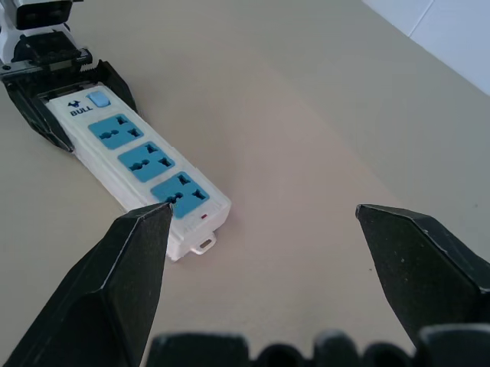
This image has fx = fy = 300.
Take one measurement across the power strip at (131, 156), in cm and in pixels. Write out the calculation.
Physical size ≈ 17.5 cm
Opposite edges: (73, 93), (214, 244)
Size in the image = √((214 - 73)² + (244 - 93)²) = 207 px
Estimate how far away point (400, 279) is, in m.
0.078
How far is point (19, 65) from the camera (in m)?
0.243
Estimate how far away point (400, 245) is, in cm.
7.8
